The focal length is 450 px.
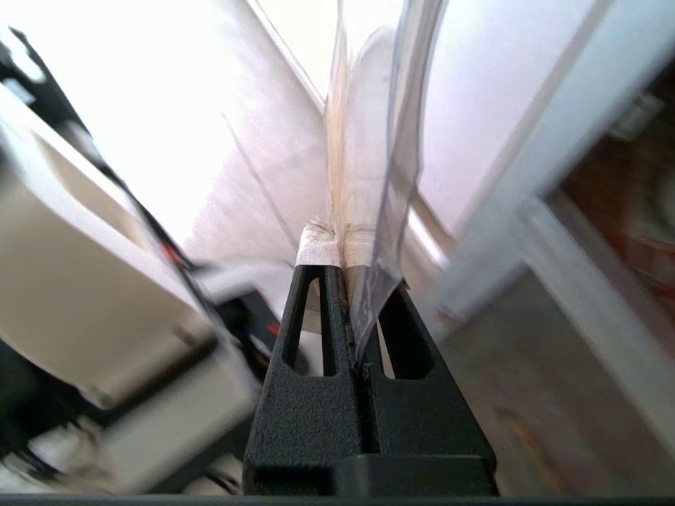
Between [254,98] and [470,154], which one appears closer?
[470,154]

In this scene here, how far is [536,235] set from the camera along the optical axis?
393mm

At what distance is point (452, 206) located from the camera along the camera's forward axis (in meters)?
1.013

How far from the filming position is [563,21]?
0.533 metres

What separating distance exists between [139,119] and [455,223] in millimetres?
1215

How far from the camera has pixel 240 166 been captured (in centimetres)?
151.5

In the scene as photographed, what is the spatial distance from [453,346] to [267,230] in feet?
2.669

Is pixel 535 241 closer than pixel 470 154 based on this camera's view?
Yes

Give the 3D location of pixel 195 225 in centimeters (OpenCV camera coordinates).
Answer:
(-46.8, -9.3, 145.6)

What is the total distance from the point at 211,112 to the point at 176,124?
0.450 ft

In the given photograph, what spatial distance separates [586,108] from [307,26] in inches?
39.26

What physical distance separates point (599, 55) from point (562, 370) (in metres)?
0.321

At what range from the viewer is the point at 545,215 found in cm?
36.8

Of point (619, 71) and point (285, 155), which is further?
point (285, 155)

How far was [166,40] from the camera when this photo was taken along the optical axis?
1731 mm

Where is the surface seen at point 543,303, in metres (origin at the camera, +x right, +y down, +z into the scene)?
(0.188, 0.047, 0.437)

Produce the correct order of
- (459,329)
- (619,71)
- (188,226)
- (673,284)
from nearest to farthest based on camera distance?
1. (619,71)
2. (673,284)
3. (459,329)
4. (188,226)

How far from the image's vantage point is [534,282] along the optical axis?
431 millimetres

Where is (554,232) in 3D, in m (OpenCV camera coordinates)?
(0.168, -0.016, 0.372)

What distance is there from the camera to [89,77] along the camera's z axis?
1698 mm

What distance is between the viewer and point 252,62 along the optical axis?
1657 millimetres

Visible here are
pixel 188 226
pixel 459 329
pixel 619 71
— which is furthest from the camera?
pixel 188 226

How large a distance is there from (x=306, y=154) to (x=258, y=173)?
0.170 m
